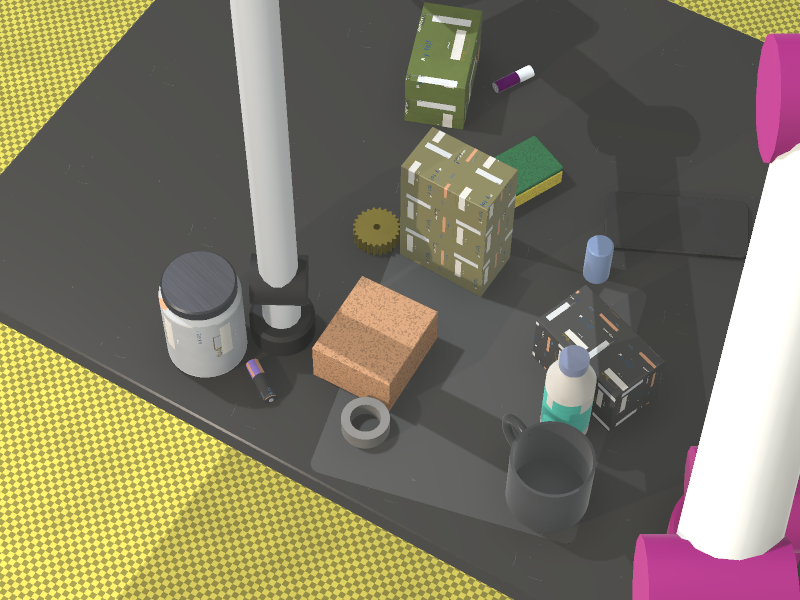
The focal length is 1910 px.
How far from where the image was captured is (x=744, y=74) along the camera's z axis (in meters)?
2.24

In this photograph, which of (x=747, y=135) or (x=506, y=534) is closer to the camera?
(x=506, y=534)

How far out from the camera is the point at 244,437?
197.3cm

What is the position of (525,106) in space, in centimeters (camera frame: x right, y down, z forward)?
(14.6, -22.5, 221.5)

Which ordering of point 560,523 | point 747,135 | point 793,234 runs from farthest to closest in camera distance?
1. point 747,135
2. point 560,523
3. point 793,234

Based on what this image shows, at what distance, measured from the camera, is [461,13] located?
219.3 centimetres

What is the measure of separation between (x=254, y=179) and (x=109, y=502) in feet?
3.23

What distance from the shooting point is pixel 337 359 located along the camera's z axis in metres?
1.96

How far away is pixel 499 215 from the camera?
6.502ft

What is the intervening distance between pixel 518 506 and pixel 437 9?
2.037 ft

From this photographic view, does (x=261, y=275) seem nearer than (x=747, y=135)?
Yes

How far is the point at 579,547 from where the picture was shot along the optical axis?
6.259 ft

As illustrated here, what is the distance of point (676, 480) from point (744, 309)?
55.3 centimetres

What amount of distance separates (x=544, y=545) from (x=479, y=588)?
0.69 metres

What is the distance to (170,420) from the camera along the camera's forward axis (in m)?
2.72

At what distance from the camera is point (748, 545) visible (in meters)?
1.39

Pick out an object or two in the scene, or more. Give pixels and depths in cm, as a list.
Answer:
- box (375, 342): 197.3 cm
- battery (261, 381): 199.4 cm

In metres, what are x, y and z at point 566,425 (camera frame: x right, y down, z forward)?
(0.166, 0.125, 1.895)
